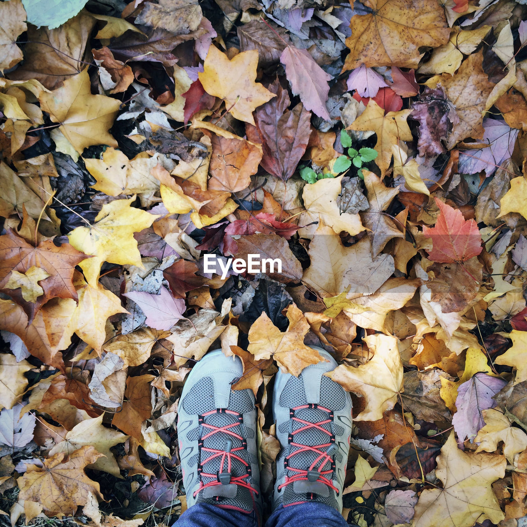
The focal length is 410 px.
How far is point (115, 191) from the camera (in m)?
0.54
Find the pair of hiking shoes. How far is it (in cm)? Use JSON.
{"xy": [237, 434], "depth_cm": 56.3}
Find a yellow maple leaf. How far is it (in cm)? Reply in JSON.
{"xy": [374, 377], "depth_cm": 52.7}
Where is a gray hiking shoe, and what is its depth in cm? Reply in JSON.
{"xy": [311, 436], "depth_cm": 56.3}
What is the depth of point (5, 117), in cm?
51.7
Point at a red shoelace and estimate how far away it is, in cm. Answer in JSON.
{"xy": [313, 448], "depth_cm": 55.7}
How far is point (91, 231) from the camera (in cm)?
52.1
